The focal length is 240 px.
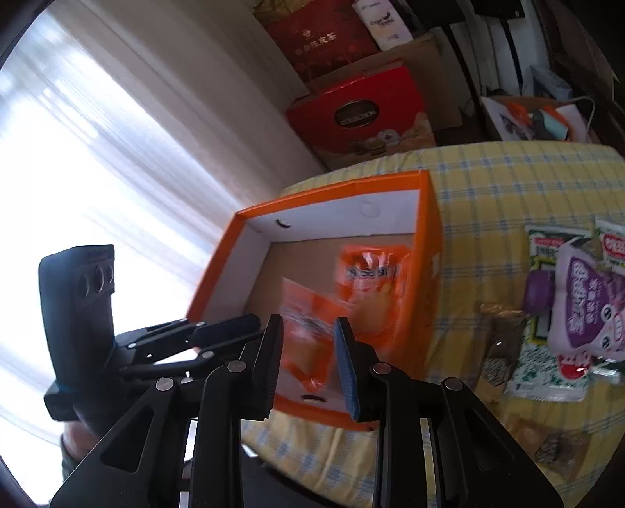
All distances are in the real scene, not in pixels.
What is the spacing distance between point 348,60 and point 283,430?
0.716m

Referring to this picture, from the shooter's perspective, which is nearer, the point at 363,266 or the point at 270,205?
the point at 363,266

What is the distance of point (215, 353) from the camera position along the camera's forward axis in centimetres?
12.8

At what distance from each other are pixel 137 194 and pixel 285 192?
272 millimetres

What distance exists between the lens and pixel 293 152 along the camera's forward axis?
48.6 centimetres

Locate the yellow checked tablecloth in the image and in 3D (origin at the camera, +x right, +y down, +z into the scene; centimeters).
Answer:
(488, 188), at (19.3, -7.5, 19.2)

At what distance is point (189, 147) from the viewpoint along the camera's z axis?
30.9 centimetres

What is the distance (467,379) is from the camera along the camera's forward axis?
130 millimetres

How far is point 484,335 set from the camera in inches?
5.45

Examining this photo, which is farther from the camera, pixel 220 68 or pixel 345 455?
pixel 220 68

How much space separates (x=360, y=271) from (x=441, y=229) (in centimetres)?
8.5

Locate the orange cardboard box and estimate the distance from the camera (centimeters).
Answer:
(332,188), 21.4 centimeters

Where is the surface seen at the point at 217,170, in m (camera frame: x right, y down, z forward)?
(-0.144, -0.142, 0.350)

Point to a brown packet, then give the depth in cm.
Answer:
(499, 343), 11.6 cm

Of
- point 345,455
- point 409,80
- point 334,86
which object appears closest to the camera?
point 345,455

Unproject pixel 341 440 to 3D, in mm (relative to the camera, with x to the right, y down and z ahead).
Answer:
(28, 147, 154)

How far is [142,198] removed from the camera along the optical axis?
0.341 m

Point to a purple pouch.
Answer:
[582, 296]

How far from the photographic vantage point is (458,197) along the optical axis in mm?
211

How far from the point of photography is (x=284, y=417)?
0.193 m

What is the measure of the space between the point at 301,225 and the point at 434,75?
522 millimetres
